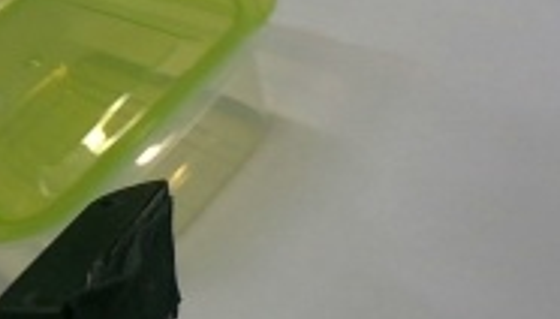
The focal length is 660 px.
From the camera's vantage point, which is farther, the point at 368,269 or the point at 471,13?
the point at 471,13

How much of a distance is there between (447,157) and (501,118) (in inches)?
0.90

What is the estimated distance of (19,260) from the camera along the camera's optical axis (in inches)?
9.69

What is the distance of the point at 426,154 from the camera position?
213 millimetres

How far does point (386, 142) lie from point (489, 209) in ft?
0.148

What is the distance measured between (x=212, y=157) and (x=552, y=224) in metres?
0.123

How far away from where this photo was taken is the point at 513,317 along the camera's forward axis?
6.58 inches

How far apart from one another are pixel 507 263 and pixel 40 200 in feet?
0.445

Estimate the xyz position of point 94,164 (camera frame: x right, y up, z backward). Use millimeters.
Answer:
(-54, -2, -198)

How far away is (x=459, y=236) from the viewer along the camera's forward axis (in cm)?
18.9

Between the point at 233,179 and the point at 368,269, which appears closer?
the point at 368,269

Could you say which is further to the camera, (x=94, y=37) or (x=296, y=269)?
(x=94, y=37)

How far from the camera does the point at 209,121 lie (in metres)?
0.259

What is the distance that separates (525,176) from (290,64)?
109mm

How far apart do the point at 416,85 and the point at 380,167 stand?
3.8 cm

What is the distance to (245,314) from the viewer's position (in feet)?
0.647

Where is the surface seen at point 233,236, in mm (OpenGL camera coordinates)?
(-15, -26, -219)

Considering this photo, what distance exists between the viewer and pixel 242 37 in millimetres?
212

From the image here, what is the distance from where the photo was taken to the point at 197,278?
21.2 cm

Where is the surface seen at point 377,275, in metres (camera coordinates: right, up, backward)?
(0.029, -0.034, -0.190)

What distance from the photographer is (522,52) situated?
0.228 m
